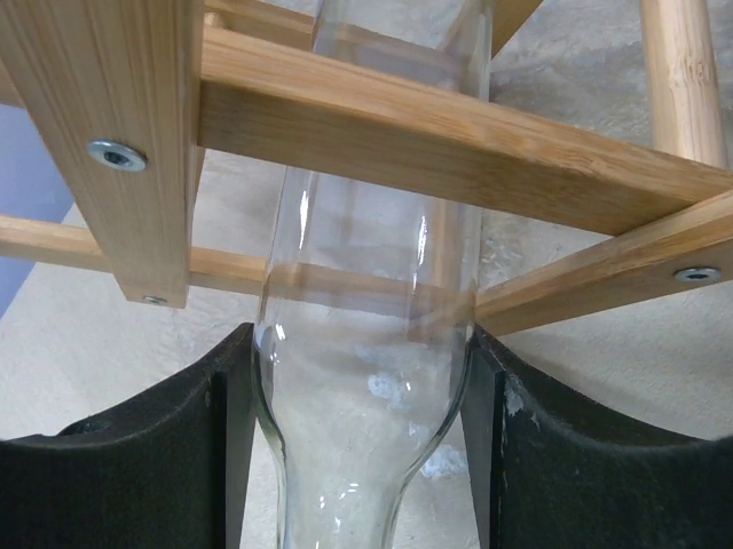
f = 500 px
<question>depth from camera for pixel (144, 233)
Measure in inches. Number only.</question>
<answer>4.0</answer>
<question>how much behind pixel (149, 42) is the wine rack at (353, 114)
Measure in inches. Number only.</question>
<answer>0.8</answer>
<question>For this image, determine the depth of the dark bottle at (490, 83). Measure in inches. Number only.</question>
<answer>dark bottle not found</answer>
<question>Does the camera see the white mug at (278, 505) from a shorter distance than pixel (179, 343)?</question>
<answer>not in view</answer>
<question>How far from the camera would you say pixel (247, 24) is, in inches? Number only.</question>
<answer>7.7</answer>
